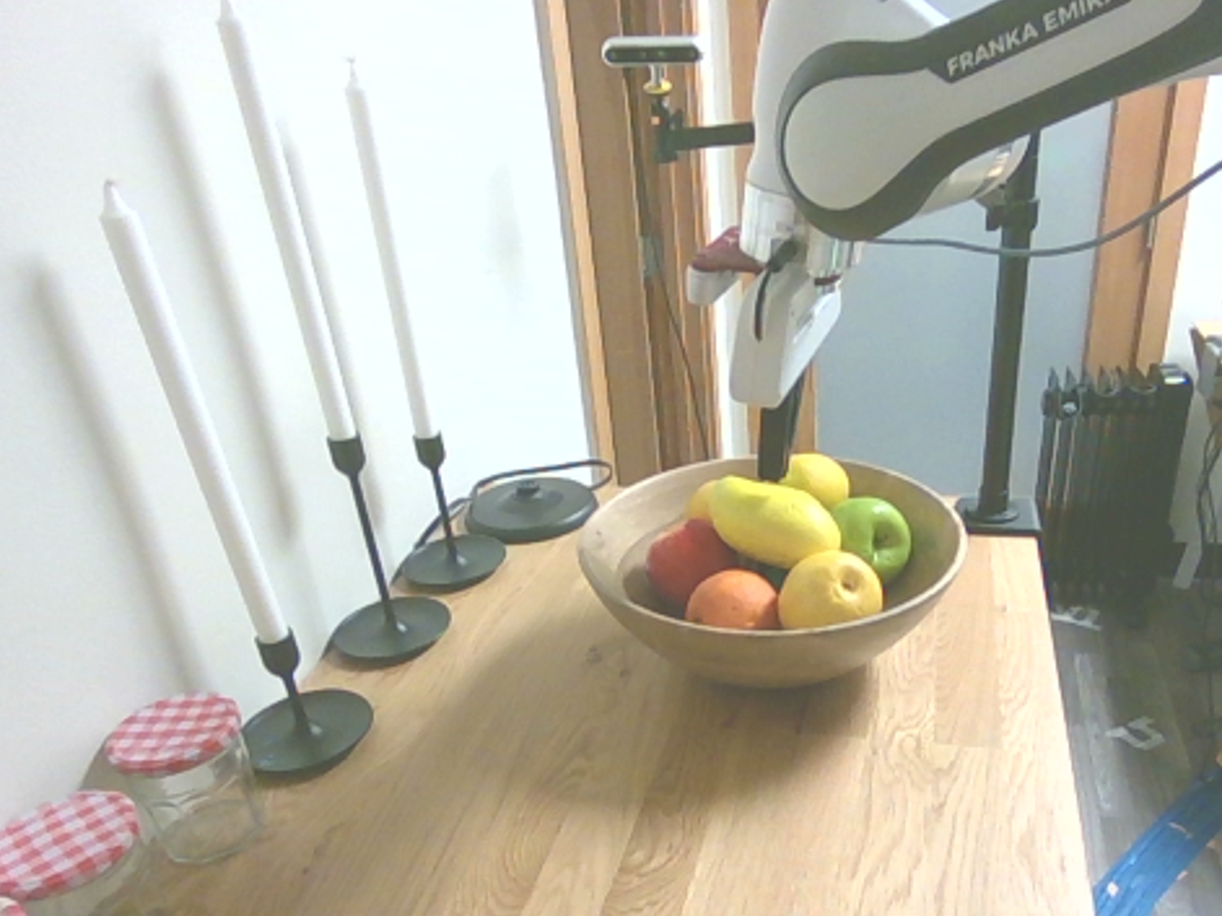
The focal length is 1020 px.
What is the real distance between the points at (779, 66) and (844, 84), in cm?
12.3
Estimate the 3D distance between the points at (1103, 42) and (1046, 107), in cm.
3.4
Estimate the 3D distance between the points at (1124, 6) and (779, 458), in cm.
39.8
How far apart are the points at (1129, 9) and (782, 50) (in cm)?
22.9
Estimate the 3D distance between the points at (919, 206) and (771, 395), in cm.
16.5
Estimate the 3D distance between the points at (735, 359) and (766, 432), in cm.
12.2
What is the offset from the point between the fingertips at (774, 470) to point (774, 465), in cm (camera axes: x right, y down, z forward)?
-0.1, -0.3, -1.2
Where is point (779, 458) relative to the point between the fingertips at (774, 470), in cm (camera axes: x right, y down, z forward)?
0.3, -0.8, -1.9
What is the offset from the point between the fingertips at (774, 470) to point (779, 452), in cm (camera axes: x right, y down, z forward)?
0.2, -1.2, -2.2
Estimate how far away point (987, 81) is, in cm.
48.4
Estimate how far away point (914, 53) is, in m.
0.50
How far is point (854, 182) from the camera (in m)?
0.53
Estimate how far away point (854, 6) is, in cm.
59.2
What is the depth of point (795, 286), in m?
0.65
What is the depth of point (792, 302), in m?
0.64
